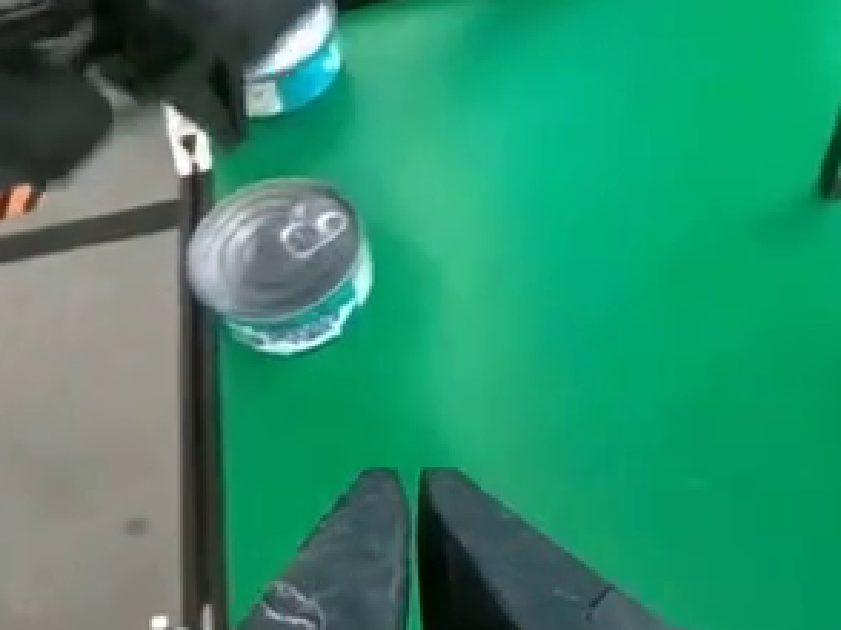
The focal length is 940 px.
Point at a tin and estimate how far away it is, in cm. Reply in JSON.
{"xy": [276, 253], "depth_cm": 44.3}
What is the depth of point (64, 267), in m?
1.684
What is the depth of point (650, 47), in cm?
52.1
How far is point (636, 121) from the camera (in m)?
0.496
